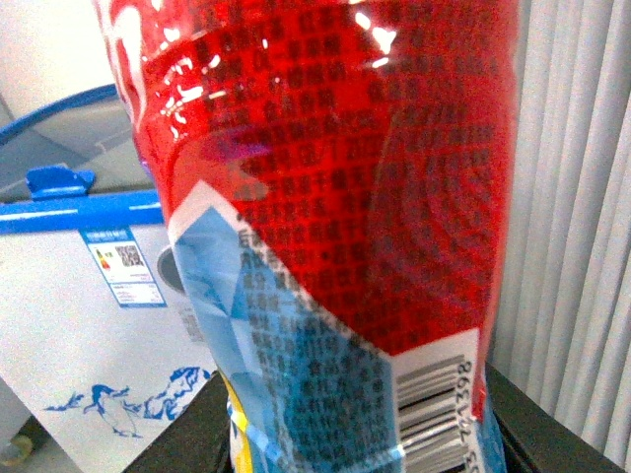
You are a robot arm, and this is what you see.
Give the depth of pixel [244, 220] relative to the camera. 6.0cm
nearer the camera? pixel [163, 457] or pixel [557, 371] pixel [163, 457]
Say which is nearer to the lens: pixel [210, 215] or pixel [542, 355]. pixel [210, 215]
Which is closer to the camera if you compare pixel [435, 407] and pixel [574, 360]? pixel [435, 407]
